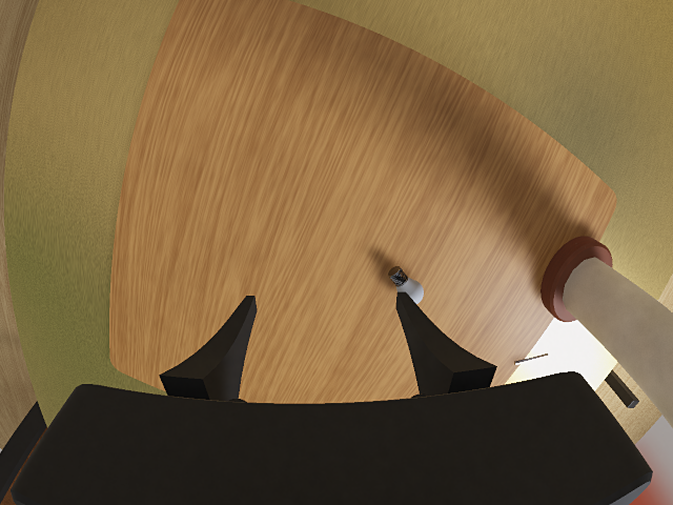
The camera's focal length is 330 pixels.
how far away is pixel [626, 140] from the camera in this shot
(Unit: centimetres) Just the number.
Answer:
22.7
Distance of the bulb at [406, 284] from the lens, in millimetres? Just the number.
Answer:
253
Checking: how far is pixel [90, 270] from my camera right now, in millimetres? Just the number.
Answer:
258
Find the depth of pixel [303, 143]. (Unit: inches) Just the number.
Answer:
8.9
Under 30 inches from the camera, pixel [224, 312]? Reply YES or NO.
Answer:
YES.
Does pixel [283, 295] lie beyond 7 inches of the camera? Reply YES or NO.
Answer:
YES.
